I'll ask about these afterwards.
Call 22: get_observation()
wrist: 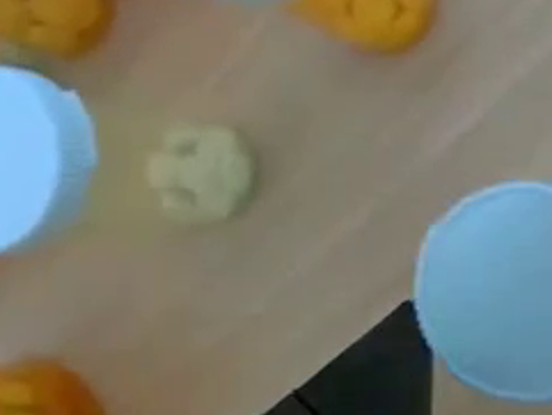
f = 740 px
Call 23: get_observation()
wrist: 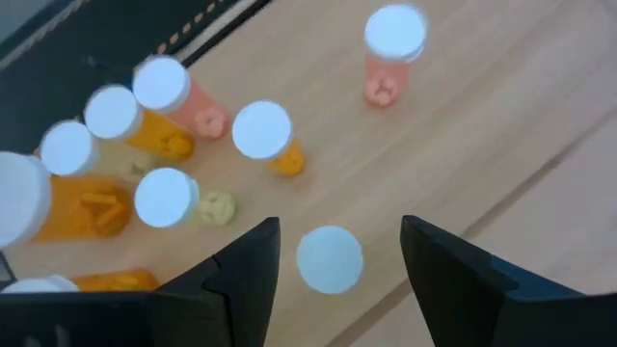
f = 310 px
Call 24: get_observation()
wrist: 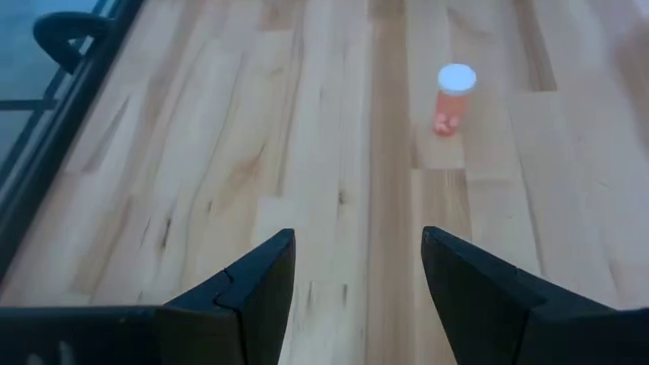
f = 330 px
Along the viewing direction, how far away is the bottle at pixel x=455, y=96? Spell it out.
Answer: ten inches
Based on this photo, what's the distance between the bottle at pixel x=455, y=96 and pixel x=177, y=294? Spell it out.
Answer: ten inches
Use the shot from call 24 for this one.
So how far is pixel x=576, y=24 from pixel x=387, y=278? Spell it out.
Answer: thirteen inches
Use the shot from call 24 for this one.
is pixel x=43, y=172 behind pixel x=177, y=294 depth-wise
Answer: yes
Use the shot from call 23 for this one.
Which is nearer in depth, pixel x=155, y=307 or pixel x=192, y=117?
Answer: pixel x=155, y=307
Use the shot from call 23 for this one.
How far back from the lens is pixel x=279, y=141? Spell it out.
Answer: five inches
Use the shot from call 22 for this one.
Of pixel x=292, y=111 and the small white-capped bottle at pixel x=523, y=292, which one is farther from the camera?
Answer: pixel x=292, y=111
